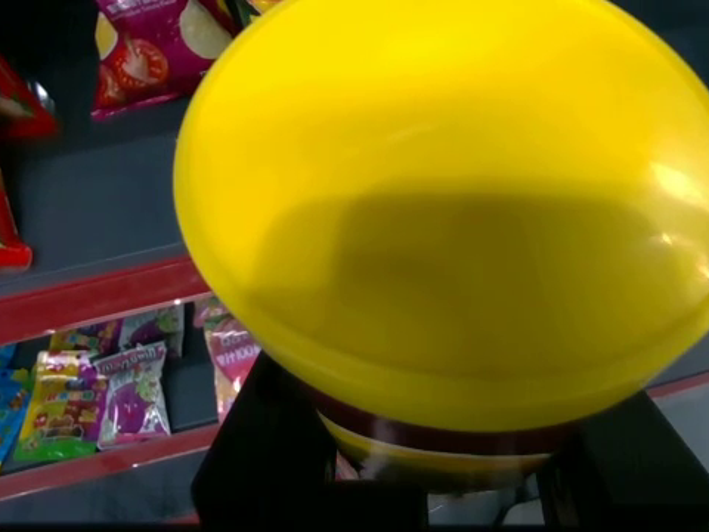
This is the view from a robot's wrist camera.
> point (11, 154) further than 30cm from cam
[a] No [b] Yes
b
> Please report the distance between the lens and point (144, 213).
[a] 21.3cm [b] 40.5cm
b
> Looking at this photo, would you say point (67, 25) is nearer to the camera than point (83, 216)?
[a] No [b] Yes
a
